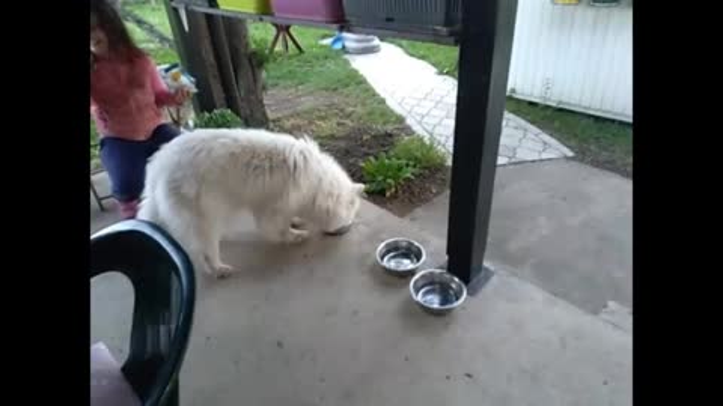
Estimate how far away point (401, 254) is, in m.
2.141
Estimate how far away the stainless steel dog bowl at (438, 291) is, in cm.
189.4
